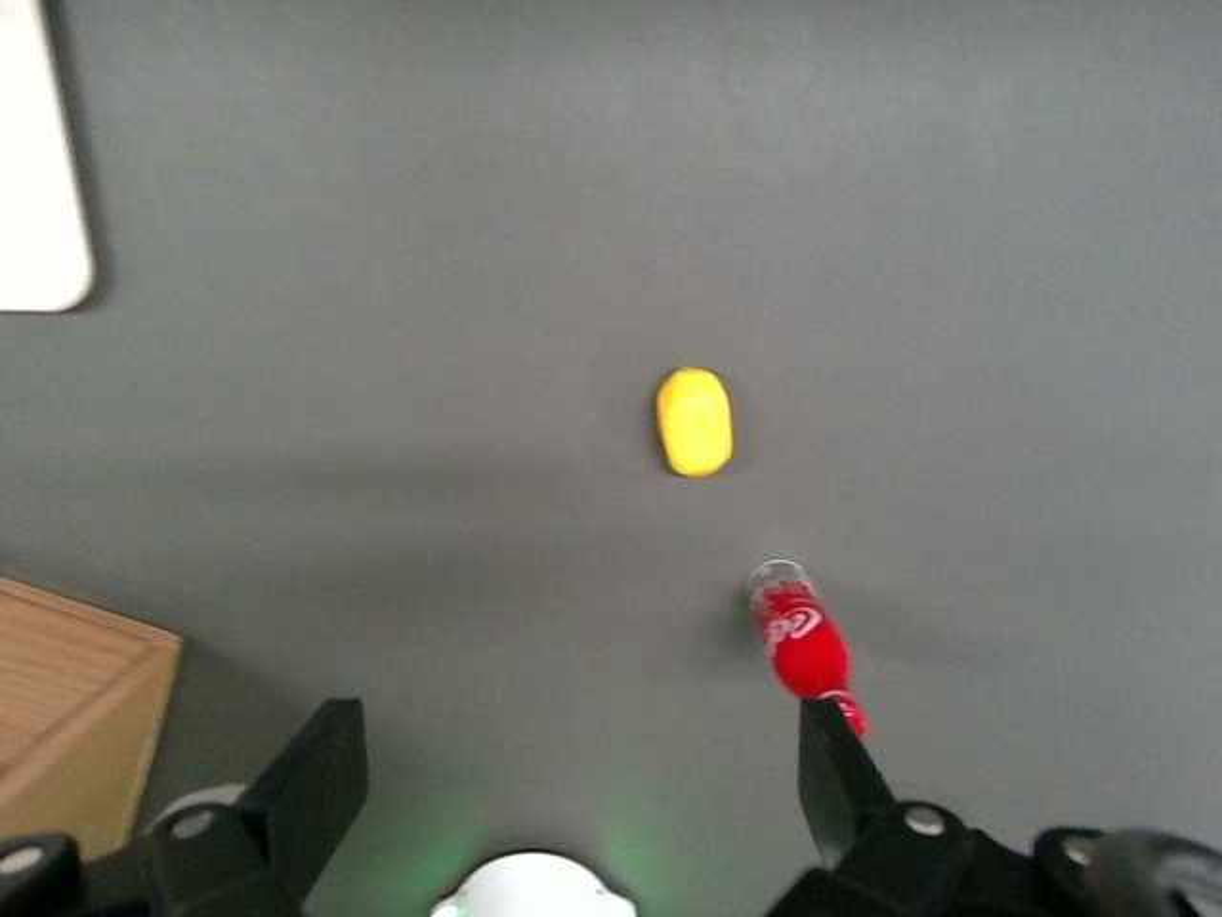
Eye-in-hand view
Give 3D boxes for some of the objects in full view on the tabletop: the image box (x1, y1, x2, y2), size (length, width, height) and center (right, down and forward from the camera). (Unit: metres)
yellow oval object: [657, 367, 733, 478], [0.076, 0.051, 0.042], [0.060, -0.029, 0.542] m

